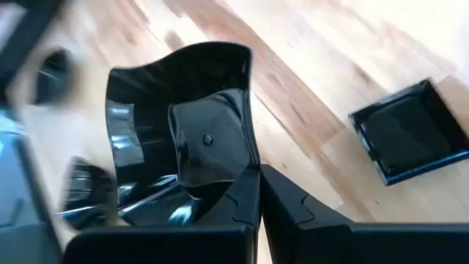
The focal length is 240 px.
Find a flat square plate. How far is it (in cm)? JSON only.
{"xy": [410, 139], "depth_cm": 18.3}
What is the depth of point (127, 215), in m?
0.129
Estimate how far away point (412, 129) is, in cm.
18.4
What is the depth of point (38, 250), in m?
0.359
